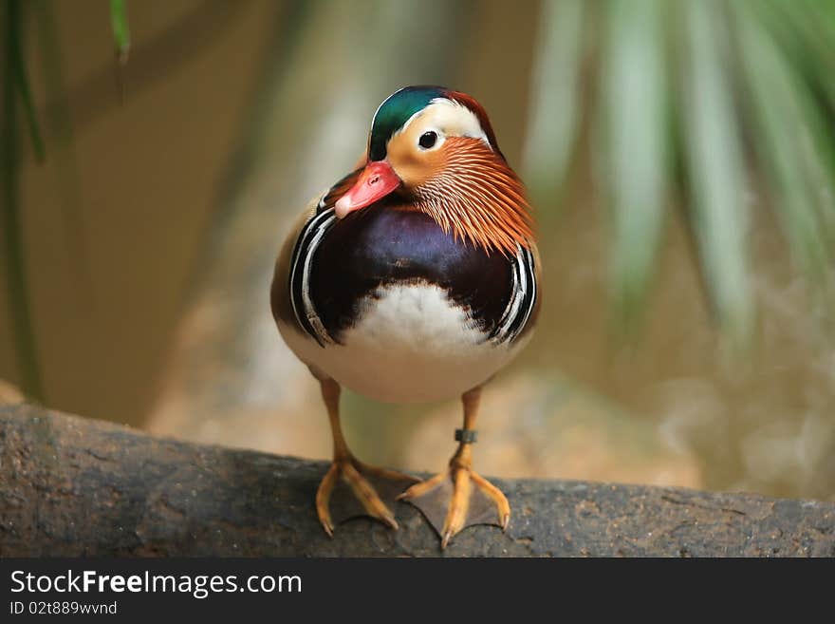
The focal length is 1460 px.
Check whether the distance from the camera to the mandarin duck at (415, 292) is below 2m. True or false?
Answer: true
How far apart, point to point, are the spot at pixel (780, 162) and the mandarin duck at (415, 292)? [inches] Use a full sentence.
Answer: The straight-line distance between the spot at pixel (780, 162) and the mandarin duck at (415, 292) is 8.4in.
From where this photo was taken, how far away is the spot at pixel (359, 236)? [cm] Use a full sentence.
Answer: The estimated depth of the spot at pixel (359, 236) from the camera is 82.1cm.
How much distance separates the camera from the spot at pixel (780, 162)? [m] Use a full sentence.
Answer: The range from the camera to the spot at pixel (780, 162) is 0.803m.
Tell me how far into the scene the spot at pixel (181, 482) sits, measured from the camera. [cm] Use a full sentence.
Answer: The range from the camera to the spot at pixel (181, 482) is 96.1cm.
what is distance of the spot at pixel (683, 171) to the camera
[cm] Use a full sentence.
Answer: The z-distance from the camera to the spot at pixel (683, 171) is 79.9cm.
